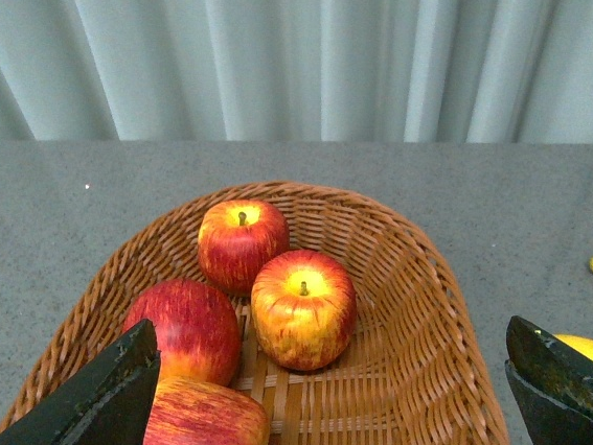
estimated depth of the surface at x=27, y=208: 19in
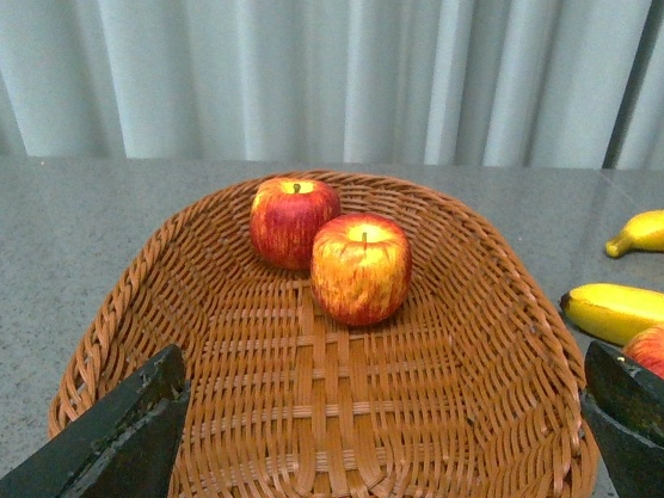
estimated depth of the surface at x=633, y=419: 3in
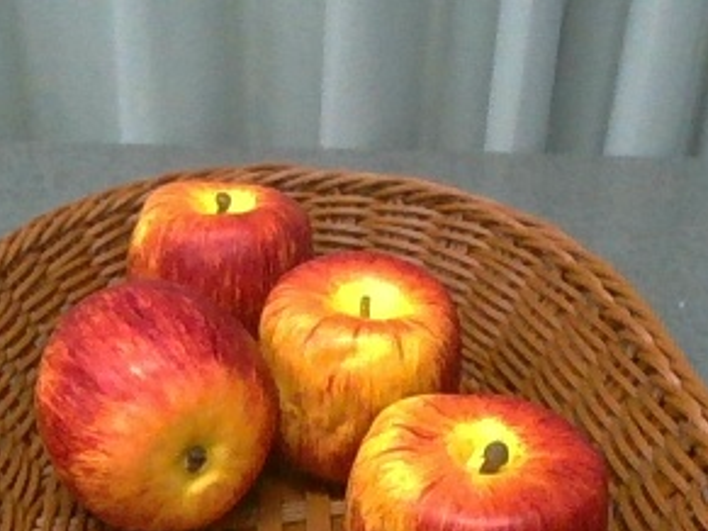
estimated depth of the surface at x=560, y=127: 27in
